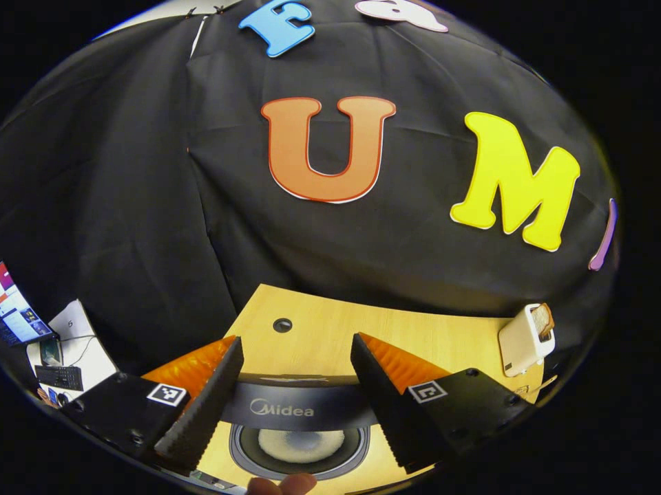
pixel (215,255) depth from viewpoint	29.5 in
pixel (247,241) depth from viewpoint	27.6 in
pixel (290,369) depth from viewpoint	17.5 in
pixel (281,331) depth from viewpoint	21.8 in
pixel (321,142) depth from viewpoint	17.9 in
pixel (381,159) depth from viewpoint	16.7 in
